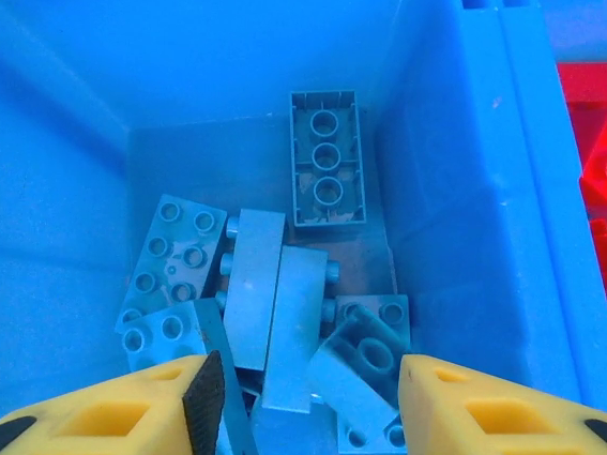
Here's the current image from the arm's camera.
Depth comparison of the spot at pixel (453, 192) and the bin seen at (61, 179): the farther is the bin seen at (61, 179).
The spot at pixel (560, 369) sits 8.8 cm from the camera.
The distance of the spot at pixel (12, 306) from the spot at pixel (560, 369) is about 14.7 cm.
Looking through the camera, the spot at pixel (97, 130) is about 18.9 cm away.
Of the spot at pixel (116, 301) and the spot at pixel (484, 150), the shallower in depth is the spot at pixel (484, 150).
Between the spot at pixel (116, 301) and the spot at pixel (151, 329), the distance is 4.4 cm.
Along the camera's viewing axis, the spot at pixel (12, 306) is 12.6 cm out.
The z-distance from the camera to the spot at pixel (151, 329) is 15.9 cm.
